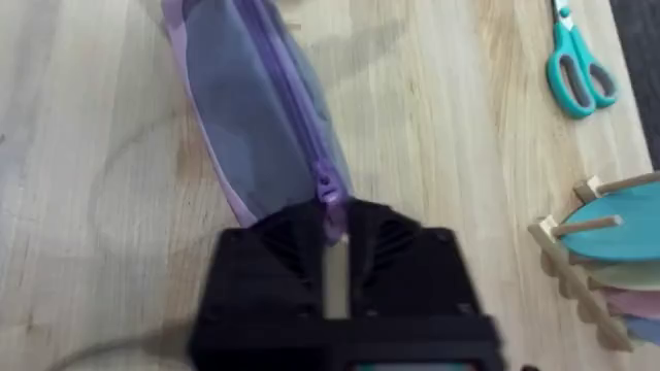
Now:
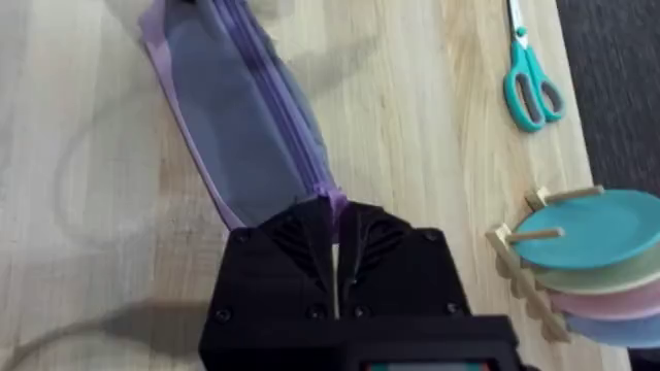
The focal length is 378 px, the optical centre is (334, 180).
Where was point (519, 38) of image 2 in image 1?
[562, 19]
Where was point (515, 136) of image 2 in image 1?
[560, 123]
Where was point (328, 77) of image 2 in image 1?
[353, 60]
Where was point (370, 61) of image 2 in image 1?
[398, 43]
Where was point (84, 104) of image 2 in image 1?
[105, 87]
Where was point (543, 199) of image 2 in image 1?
[595, 189]
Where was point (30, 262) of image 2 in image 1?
[47, 241]
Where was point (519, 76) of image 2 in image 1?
[563, 58]
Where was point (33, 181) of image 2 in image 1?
[54, 162]
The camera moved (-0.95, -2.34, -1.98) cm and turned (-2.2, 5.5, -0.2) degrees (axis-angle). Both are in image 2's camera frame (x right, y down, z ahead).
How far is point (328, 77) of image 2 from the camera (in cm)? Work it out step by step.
In image 1: (353, 60)
Lens distortion: small
With the camera's turn undone = (353, 60) rotated by (2.2, -5.5, 0.2) degrees = (317, 44)
Parallax in y = 44 - 77 = -33 px
Pixels from centre = 44 - 180 = -136 px
Depth = (focal length · move down - pixels from centre · move ahead) / parallax = (378 · (-2.34) - (-136) · (-1.98)) / (-33) = (-884.52 - 269.28) / (-33) = -1153.8 / (-33) = 35.0 cm
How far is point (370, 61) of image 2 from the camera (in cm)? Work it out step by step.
In image 1: (398, 43)
Lens distortion: small
With the camera's turn undone = (398, 43) rotated by (2.2, -5.5, 0.2) degrees = (362, 28)
Parallax in y = 28 - 61 = -33 px
Pixels from centre = 28 - 180 = -152 px
Depth = (focal length · move down - pixels from centre · move ahead) / parallax = (378 · (-2.34) - (-152) · (-1.98)) / (-33) = (-884.52 - 300.96) / (-33) = -1185.48 / (-33) = 35.9 cm
